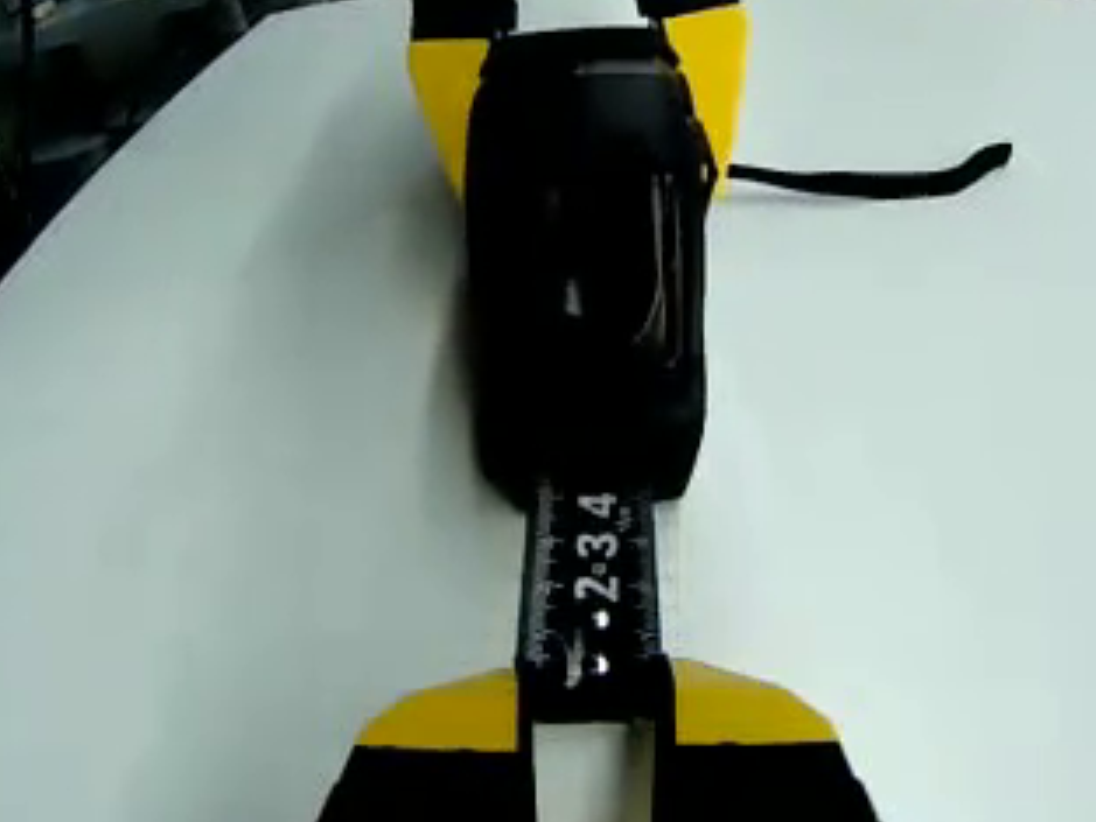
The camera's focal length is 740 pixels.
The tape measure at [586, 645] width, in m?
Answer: 0.024 m
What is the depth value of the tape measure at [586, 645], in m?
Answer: 0.119 m
